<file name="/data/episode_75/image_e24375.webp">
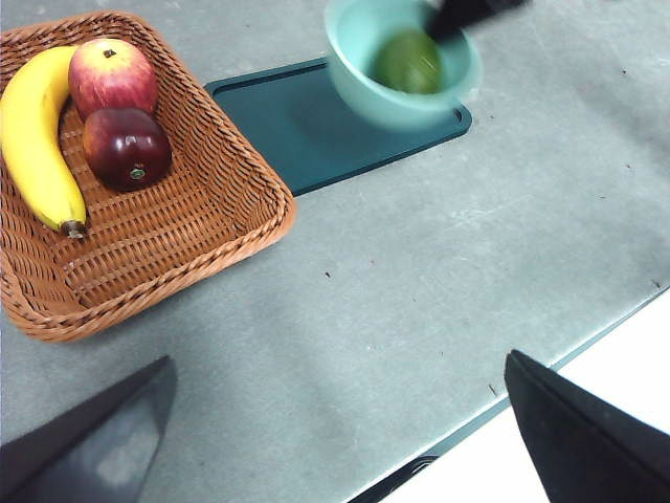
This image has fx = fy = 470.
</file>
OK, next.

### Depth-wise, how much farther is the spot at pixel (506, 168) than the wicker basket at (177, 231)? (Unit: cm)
12.0 centimeters.

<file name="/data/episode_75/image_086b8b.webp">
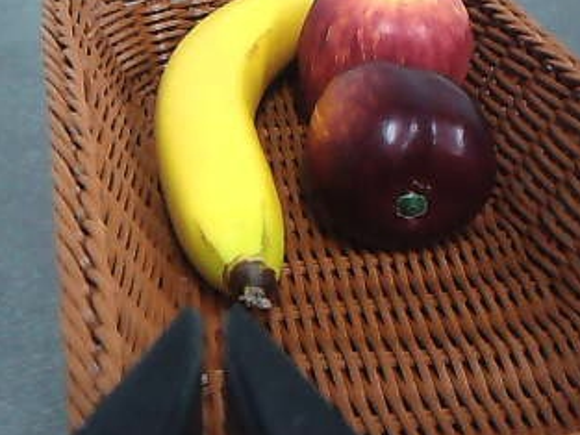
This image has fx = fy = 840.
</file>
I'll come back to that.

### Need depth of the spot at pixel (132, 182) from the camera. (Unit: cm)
29.3 centimeters.

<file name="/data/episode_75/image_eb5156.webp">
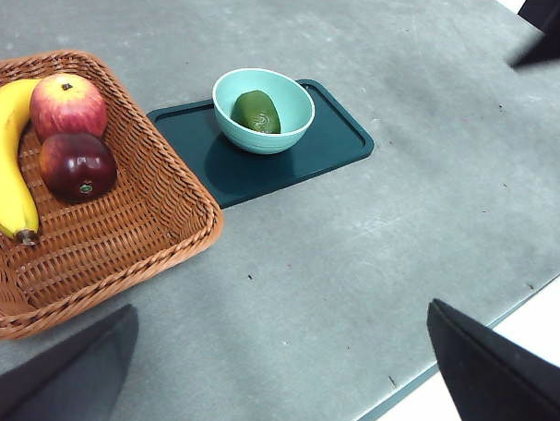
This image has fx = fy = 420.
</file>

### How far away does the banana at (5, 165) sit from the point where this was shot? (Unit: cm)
36.9 centimeters.

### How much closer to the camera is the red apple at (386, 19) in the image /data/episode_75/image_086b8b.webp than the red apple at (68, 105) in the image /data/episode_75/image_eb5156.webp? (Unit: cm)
7.7 centimeters.

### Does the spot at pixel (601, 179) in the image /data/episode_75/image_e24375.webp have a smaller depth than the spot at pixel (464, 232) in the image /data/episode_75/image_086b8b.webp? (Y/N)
N.

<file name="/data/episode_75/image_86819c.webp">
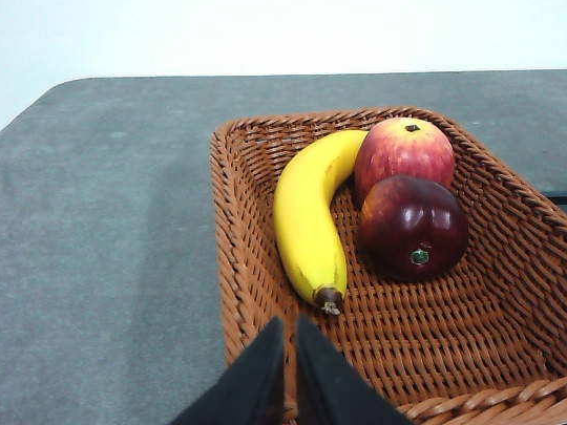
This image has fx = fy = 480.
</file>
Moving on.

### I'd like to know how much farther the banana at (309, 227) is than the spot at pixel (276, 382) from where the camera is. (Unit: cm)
18.3 centimeters.

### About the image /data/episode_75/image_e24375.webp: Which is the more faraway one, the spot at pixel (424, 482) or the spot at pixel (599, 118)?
The spot at pixel (599, 118).

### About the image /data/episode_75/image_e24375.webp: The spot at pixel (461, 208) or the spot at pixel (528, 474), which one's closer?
The spot at pixel (528, 474).

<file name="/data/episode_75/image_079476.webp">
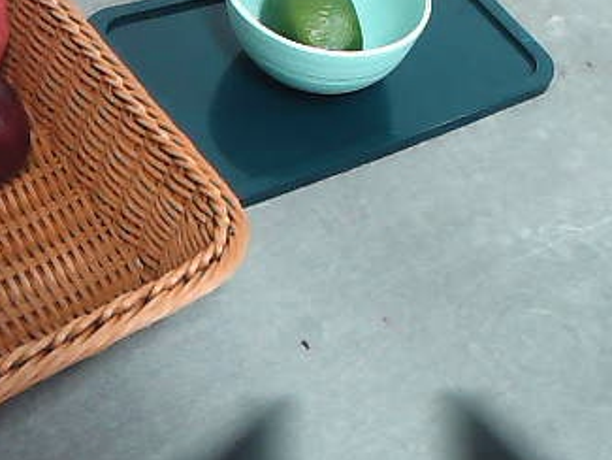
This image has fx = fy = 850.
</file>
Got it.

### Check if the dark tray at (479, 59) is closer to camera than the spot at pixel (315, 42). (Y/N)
N.

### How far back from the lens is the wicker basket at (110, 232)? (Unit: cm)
42.0 centimeters.

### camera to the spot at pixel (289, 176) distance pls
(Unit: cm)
46.2 centimeters.

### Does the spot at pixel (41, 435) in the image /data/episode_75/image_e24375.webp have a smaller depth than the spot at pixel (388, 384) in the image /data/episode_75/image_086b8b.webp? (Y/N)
Y.

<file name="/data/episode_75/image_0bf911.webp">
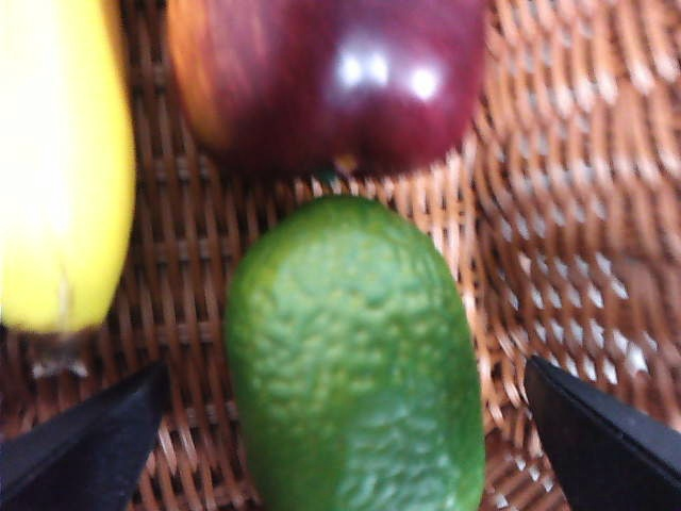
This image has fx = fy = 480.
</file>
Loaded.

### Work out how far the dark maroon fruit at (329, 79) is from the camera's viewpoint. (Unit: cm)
8.3 centimeters.

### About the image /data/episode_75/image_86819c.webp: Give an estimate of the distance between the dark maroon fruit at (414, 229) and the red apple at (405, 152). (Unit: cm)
6.8 centimeters.

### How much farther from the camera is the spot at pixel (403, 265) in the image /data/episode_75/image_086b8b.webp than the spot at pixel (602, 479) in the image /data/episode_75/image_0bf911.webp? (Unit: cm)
20.9 centimeters.

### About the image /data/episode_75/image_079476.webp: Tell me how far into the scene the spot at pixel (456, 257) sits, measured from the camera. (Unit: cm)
44.9 centimeters.

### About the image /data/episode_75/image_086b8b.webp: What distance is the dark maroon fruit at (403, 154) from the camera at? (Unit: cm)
27.4 centimeters.

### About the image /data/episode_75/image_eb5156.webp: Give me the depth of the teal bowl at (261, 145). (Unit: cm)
46.5 centimeters.

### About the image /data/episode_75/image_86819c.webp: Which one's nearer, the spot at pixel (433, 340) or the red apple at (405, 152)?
The spot at pixel (433, 340).

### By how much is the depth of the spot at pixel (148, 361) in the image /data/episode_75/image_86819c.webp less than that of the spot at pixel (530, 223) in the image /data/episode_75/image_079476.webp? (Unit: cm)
21.2 centimeters.

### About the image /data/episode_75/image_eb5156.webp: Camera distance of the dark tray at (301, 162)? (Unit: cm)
51.2 centimeters.

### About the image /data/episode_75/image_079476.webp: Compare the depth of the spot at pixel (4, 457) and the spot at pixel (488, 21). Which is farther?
The spot at pixel (488, 21).

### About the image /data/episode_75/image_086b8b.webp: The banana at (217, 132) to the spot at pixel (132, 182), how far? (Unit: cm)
3.5 centimeters.

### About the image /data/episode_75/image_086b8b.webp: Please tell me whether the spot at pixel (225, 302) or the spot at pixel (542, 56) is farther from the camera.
The spot at pixel (542, 56).

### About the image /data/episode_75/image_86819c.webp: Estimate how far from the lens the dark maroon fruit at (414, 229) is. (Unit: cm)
26.8 centimeters.

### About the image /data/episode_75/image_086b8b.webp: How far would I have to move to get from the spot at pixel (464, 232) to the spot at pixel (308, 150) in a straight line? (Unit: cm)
6.6 centimeters.

